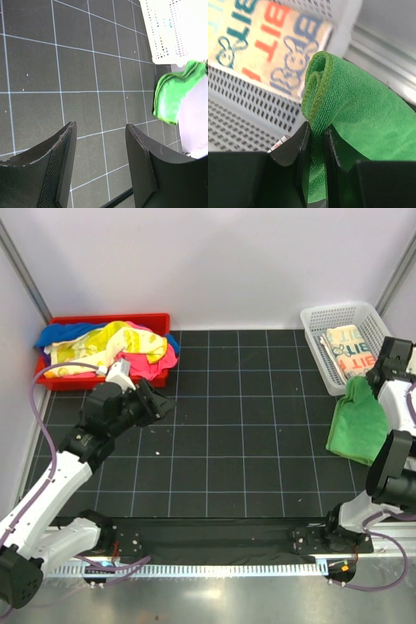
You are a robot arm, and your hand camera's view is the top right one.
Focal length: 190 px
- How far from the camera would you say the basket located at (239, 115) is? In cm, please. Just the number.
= 31.8
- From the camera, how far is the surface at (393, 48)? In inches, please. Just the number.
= 10.4
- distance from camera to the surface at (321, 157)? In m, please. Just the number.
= 0.126
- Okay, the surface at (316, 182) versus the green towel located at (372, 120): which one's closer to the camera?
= surface at (316, 182)
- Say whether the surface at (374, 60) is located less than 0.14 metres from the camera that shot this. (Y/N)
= N
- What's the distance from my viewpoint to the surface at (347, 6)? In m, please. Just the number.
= 0.197
